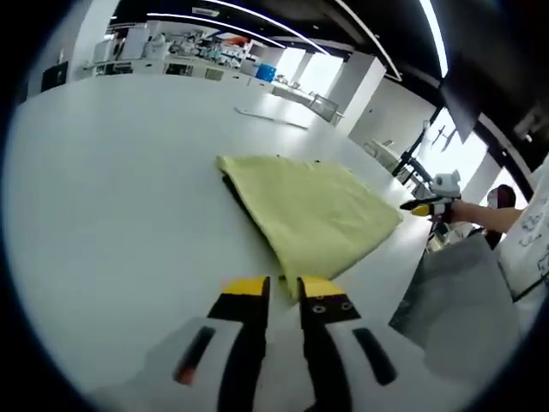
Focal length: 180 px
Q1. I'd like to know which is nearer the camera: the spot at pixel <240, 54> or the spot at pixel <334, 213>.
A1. The spot at pixel <334, 213> is nearer.

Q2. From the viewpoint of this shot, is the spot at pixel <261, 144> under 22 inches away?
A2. yes

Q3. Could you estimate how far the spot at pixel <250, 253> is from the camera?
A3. Looks like 6.6 inches.

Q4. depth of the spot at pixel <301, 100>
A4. Around 117.1 inches.

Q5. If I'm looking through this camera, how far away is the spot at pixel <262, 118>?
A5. Looks like 20.1 inches.

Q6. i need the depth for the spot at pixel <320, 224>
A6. Estimated at 9.5 inches.

